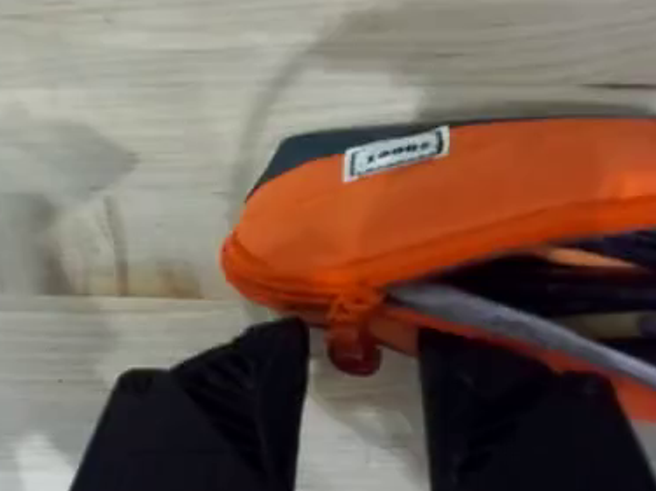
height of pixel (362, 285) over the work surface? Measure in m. It's 0.105 metres up.
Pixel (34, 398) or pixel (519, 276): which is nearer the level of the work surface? Pixel (34, 398) is lower.
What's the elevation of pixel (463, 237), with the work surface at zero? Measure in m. Its height is 0.106 metres.
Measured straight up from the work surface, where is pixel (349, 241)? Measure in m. It's 0.094 metres up.
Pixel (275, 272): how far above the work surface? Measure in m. It's 0.091 metres up.
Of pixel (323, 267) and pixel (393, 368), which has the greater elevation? Pixel (323, 267) is higher.
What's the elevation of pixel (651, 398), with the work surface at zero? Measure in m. It's 0.093 metres up.
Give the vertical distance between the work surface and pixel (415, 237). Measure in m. It's 0.102 metres up.
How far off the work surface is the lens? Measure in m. It's 0.267 metres up.
